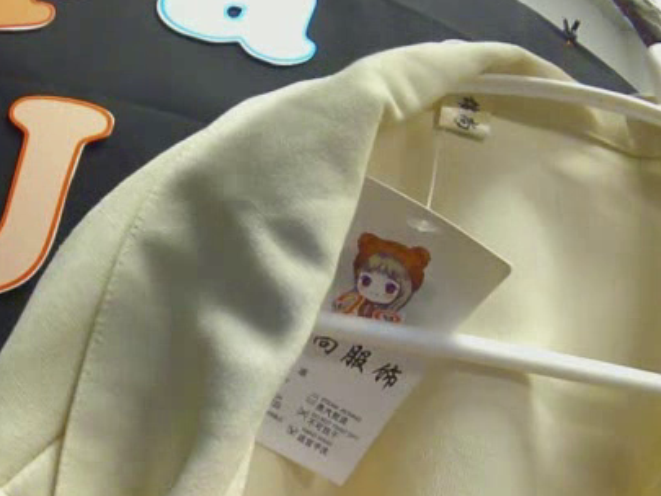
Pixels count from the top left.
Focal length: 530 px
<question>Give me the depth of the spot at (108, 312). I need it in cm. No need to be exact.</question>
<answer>It's roughly 13 cm from the lens.</answer>
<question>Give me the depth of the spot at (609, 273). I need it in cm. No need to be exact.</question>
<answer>It's roughly 17 cm from the lens.</answer>
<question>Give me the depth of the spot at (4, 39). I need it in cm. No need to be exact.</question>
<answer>It's roughly 58 cm from the lens.</answer>
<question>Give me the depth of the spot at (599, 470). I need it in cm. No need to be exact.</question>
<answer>It's roughly 17 cm from the lens.</answer>
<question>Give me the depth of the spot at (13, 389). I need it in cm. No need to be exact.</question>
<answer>It's roughly 12 cm from the lens.</answer>
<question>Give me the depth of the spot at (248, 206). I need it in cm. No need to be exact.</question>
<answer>It's roughly 13 cm from the lens.</answer>
